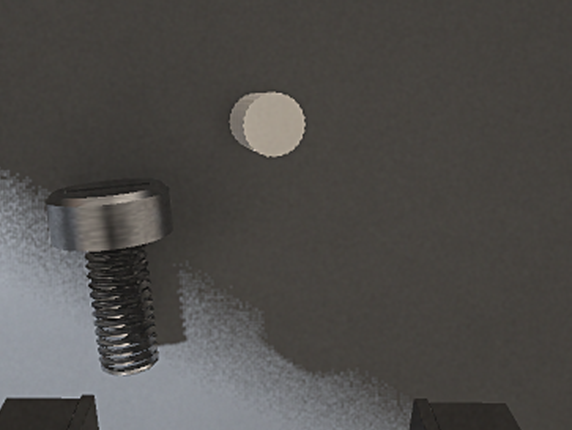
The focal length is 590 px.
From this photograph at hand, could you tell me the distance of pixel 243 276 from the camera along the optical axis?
21.4 centimetres

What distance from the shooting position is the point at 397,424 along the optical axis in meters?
0.24

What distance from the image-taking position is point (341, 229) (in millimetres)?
219

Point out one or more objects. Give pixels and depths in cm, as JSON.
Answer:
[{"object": "cap", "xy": [268, 123], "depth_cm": 17.7}, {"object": "bolt", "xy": [115, 268], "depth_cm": 17.5}]

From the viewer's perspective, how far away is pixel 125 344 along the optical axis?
180 mm

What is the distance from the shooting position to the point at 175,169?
0.657ft

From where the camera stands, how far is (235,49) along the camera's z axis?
0.648 ft
